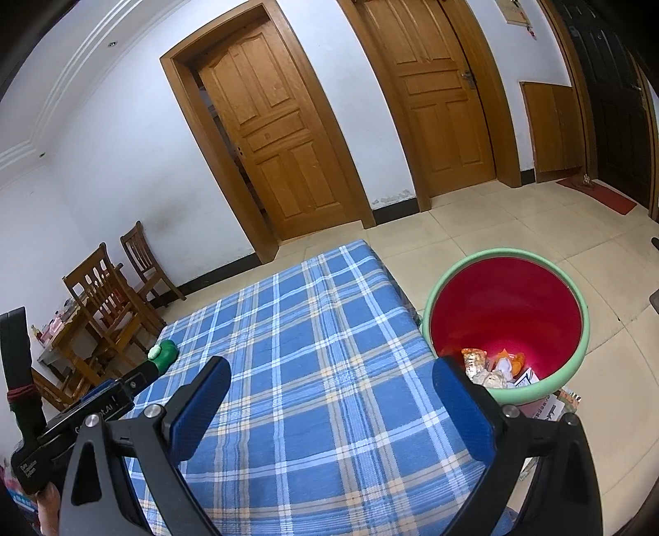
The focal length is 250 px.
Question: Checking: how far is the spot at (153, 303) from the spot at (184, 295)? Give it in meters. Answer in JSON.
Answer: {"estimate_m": 0.48}

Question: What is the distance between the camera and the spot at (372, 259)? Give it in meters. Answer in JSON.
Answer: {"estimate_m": 0.44}

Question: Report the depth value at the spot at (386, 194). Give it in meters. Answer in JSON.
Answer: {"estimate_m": 1.72}

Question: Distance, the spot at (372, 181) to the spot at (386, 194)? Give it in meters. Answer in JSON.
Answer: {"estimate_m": 0.14}

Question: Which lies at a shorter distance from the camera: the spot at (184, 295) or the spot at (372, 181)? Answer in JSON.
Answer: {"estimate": "spot at (372, 181)"}

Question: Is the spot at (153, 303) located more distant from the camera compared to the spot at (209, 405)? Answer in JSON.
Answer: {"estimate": true}

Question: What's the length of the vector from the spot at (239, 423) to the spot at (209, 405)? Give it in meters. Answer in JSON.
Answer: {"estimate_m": 0.23}

